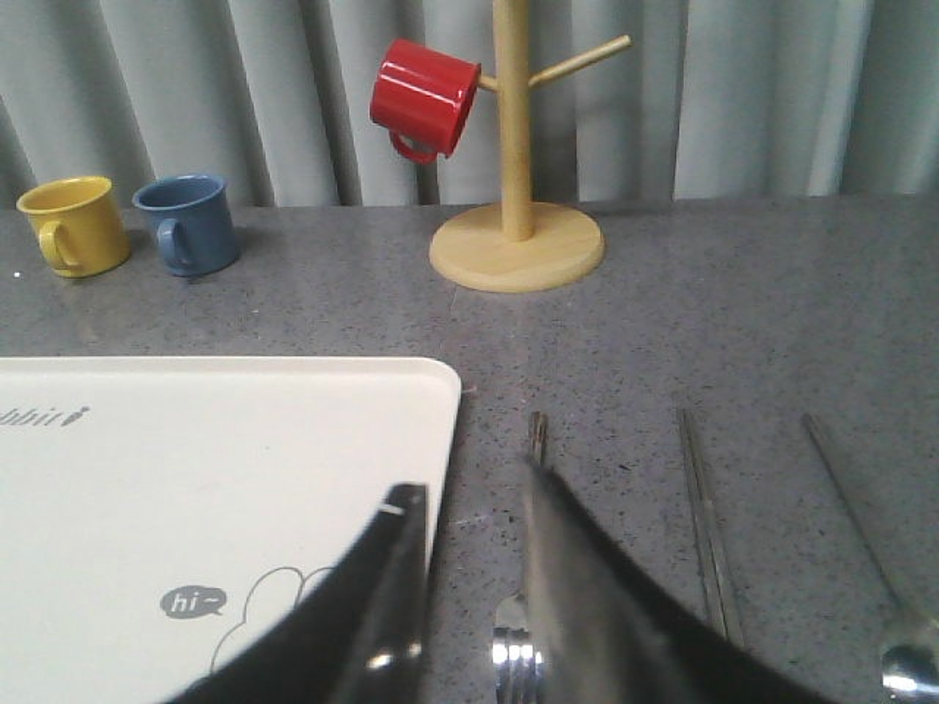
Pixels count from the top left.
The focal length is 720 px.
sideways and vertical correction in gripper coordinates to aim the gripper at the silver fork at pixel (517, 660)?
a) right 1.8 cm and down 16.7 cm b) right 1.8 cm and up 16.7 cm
a
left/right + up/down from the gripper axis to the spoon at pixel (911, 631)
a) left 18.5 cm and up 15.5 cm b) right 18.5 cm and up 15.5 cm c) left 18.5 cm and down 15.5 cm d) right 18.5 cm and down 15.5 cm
d
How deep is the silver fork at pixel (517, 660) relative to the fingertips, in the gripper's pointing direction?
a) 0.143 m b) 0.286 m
a
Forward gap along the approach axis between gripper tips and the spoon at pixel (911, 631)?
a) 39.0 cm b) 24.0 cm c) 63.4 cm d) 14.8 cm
d
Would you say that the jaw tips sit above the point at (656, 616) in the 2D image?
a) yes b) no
a
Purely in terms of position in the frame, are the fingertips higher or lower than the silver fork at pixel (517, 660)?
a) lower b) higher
b
